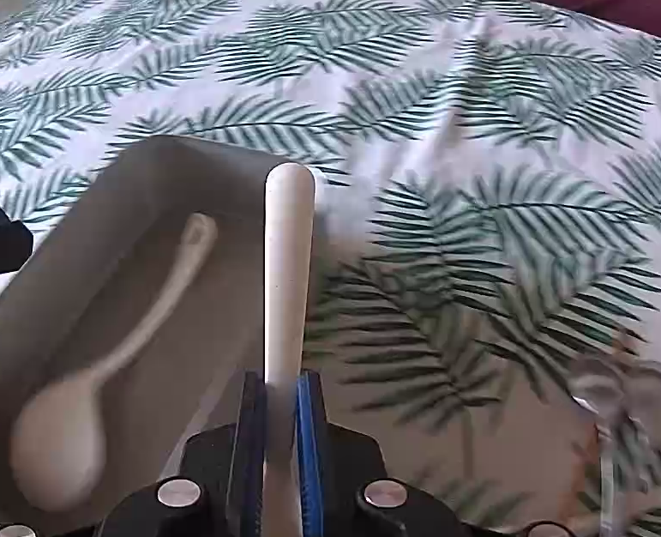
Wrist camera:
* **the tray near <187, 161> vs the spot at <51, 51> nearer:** the tray near <187, 161>
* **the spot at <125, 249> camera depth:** 28.1 centimetres
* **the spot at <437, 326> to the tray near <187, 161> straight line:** 15.9 centimetres
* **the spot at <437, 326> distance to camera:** 25.7 centimetres
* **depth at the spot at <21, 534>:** 6.4 centimetres
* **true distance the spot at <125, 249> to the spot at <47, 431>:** 11.4 centimetres
